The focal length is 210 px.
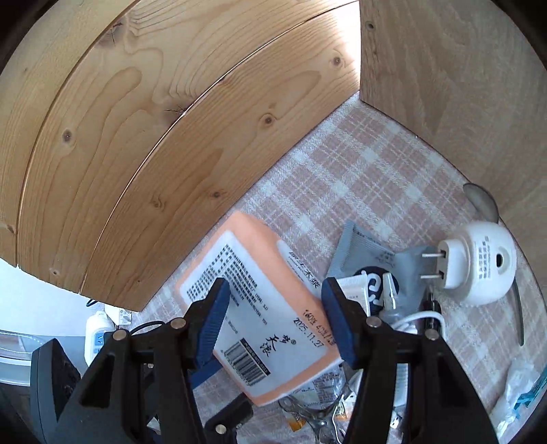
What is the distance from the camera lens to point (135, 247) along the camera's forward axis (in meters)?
0.159

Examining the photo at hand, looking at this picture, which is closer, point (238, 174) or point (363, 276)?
point (363, 276)

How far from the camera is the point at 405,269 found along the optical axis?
11.0cm

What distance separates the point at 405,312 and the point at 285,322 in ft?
0.265

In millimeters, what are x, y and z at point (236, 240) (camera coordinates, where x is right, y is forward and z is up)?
(-22, 123, -8)

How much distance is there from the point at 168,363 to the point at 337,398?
13.9cm

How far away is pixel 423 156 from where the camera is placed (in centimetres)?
13.3

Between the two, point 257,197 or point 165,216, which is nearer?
point 165,216

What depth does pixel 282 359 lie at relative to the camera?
9.4cm

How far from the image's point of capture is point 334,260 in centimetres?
14.4

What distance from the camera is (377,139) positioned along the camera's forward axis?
152 mm

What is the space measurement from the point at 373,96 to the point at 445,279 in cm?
16.0

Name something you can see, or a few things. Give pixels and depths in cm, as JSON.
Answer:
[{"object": "pink-and-white plaid cloth", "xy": [359, 178], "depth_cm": 15.2}, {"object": "peach-orange tissue pack", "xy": [263, 317], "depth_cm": 10.4}]

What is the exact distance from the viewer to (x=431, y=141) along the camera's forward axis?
12.6 cm

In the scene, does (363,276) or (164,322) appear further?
(164,322)

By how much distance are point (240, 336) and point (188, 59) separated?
0.563 ft

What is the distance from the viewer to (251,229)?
0.121 m

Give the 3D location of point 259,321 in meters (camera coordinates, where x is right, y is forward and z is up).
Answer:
(-0.008, 0.104, -0.050)
